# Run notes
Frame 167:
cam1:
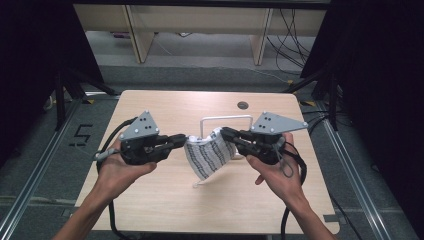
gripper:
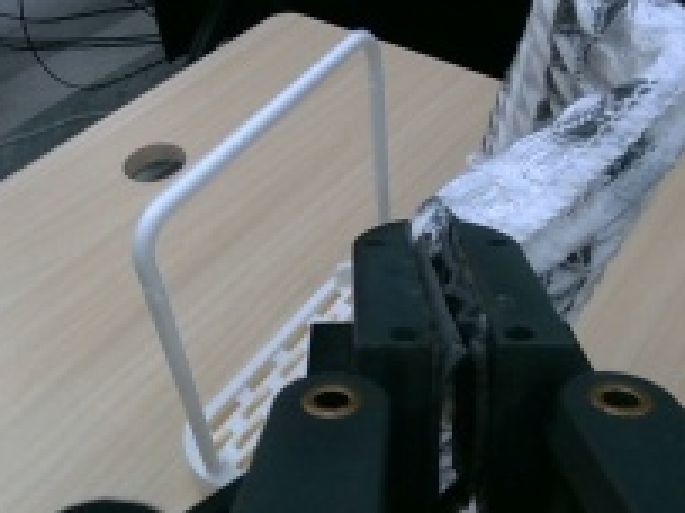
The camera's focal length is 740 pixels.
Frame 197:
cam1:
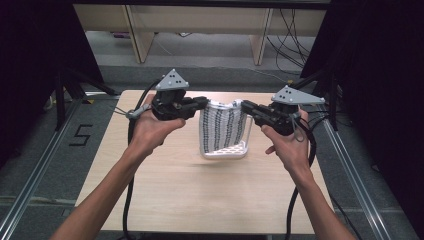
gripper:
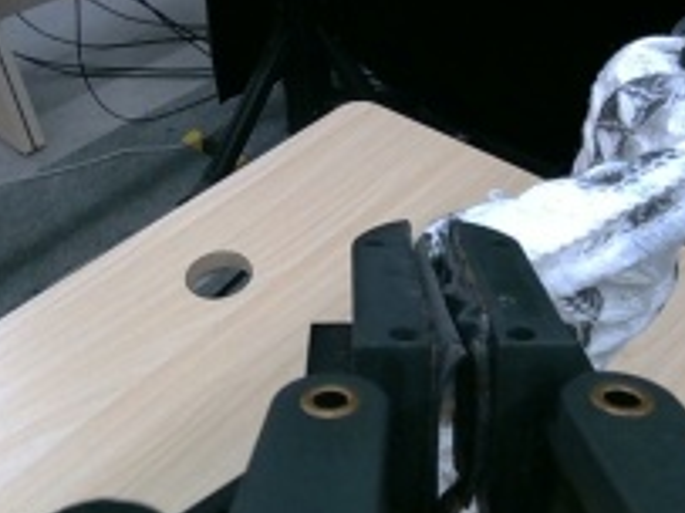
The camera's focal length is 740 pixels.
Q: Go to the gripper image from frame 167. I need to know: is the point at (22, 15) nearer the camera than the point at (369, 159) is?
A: Nope
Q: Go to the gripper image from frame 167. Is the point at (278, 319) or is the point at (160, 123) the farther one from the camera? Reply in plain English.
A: Between the point at (278, 319) and the point at (160, 123), the more distant from the lens is the point at (160, 123).
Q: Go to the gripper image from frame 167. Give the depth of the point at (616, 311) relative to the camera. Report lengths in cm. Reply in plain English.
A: From the look of it, the point at (616, 311) is 44.9 cm from the camera.
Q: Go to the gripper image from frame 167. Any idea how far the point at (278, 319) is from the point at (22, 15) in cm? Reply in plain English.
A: Straight-line distance, the point at (278, 319) to the point at (22, 15): 192.4 cm.
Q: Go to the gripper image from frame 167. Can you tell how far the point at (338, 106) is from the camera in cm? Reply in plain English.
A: Relative to the camera, the point at (338, 106) sits at a depth of 61.9 cm.
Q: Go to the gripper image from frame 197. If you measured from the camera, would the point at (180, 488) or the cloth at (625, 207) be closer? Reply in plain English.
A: For the point at (180, 488) versus the cloth at (625, 207), closer to the camera is the cloth at (625, 207).
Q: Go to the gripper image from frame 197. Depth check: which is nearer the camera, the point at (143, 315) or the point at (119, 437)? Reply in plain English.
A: Looking at the point at (143, 315) and the point at (119, 437), what sits nearer the lens is the point at (119, 437).
